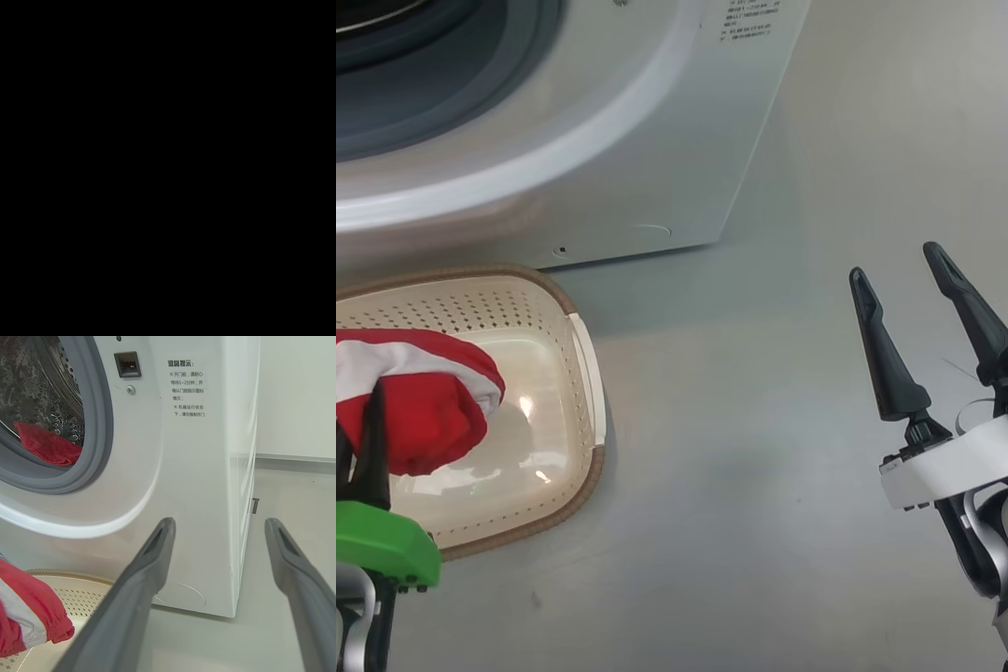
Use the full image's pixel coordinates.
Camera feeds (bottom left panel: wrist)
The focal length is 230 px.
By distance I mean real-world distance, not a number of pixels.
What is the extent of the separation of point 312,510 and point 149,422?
0.614 meters

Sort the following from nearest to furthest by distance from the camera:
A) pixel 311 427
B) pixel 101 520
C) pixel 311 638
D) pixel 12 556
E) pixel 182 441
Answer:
1. pixel 311 638
2. pixel 182 441
3. pixel 101 520
4. pixel 12 556
5. pixel 311 427

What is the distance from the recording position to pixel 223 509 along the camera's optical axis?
25.4cm

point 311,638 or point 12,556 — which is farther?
point 12,556

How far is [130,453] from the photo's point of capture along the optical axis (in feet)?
0.888

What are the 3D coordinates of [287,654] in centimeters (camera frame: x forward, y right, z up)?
(37.4, 20.8, -26.8)

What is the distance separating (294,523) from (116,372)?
59.4 centimetres

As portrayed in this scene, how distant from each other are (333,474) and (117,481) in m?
0.808

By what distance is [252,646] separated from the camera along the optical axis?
39.8cm

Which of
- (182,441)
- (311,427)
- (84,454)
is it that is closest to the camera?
(182,441)

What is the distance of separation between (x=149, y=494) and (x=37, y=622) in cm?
19.4

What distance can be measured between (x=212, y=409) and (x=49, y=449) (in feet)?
1.058

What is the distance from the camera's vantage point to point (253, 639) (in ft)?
1.333

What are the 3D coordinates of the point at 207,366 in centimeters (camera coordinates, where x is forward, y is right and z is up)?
(17.0, 2.9, 10.4)

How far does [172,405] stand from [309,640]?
191 millimetres

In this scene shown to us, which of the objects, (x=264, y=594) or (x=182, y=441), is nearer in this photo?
(x=182, y=441)

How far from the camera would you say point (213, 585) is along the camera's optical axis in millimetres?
364

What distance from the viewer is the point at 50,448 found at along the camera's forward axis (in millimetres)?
418

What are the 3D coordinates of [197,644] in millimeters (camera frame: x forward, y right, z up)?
(424, 54, -261)

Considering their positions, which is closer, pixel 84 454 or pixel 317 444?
pixel 84 454

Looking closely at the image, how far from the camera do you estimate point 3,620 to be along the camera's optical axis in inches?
10.17

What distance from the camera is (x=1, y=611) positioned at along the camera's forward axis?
25.7cm

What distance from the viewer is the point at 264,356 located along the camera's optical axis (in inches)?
23.77
